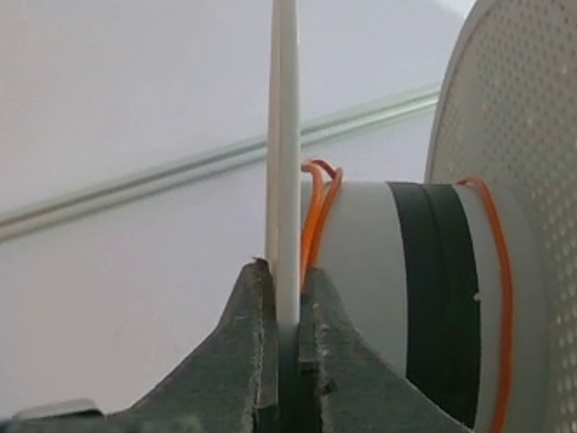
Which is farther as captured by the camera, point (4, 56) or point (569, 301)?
point (4, 56)

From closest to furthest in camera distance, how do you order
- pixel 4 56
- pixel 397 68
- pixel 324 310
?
pixel 324 310 → pixel 4 56 → pixel 397 68

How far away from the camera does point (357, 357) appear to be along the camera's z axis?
0.10 metres

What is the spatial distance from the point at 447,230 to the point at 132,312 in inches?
33.77

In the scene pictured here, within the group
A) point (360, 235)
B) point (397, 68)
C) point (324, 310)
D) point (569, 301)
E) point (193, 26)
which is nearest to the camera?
point (324, 310)

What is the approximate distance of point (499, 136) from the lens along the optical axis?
19.4cm

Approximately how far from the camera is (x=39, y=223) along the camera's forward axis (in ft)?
3.36

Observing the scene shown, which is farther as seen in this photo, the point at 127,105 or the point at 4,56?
the point at 127,105

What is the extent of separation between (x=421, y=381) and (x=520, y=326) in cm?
2.6

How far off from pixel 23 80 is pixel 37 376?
38.2cm

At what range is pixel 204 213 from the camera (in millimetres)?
1056

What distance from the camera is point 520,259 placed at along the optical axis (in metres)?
0.17

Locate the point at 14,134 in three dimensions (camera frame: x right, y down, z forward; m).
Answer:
(-0.318, -0.095, 0.871)

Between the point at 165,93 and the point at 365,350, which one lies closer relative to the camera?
the point at 365,350

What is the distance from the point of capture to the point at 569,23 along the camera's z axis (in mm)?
158

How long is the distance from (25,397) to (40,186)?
0.879 feet

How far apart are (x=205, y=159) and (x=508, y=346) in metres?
0.92

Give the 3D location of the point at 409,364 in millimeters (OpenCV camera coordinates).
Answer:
(27, 33, 171)

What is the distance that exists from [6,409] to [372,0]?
0.67 metres

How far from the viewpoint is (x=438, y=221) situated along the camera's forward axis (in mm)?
183

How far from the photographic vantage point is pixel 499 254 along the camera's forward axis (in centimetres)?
17.6

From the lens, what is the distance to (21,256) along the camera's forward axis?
101.6cm

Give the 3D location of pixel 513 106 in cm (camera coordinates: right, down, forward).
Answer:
(5.6, -2.7, 18.5)
